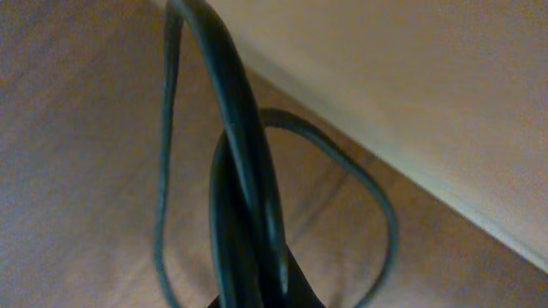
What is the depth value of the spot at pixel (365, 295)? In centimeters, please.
20.2 centimeters
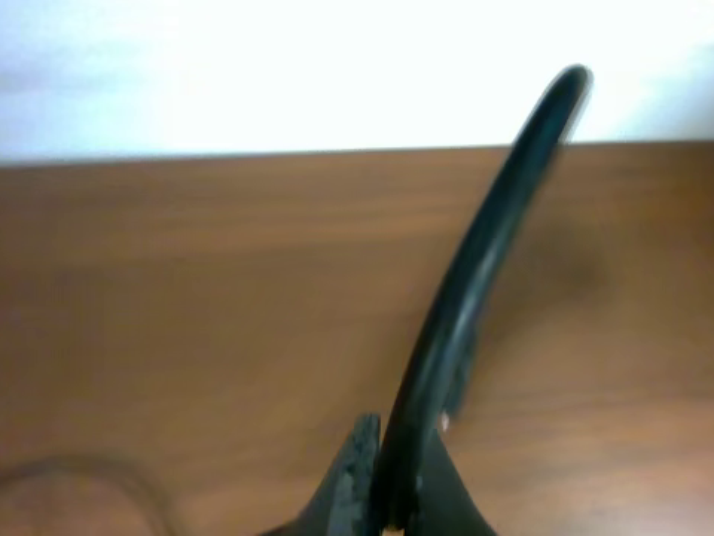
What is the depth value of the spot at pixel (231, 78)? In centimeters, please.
57.4 centimeters
